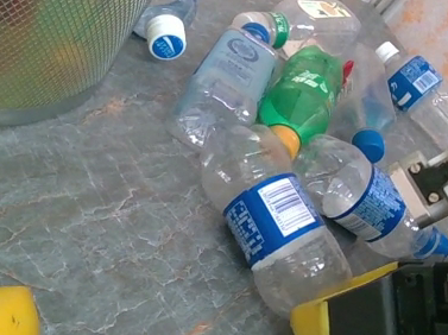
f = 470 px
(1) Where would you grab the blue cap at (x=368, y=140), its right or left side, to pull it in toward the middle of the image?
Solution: Left.
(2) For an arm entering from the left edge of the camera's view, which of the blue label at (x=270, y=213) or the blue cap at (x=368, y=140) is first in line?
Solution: The blue label.
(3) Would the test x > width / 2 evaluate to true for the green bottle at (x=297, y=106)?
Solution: Yes.
